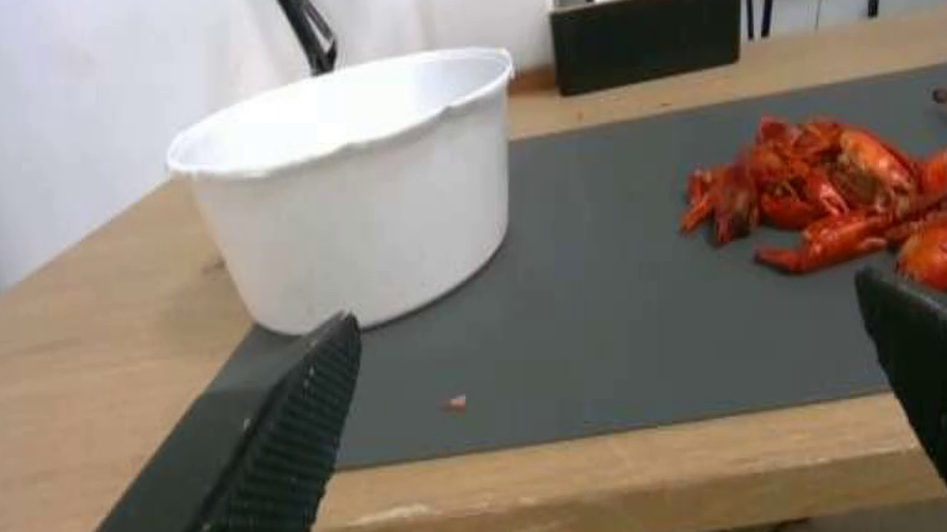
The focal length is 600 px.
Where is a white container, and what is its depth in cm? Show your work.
Position in the image: (355, 177)
Edges: (213, 240), (508, 152)
Apparent size = sqrt((508 - 213)^2 + (240 - 152)^2) = 308 px
Physical size ≈ 18.9 cm
Distance from the camera = focal length * physical size / apparent size = 600 * 18.9 / 308 = 36.8 cm
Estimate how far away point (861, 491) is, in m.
0.24
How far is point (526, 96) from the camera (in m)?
0.81
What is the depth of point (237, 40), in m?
0.85
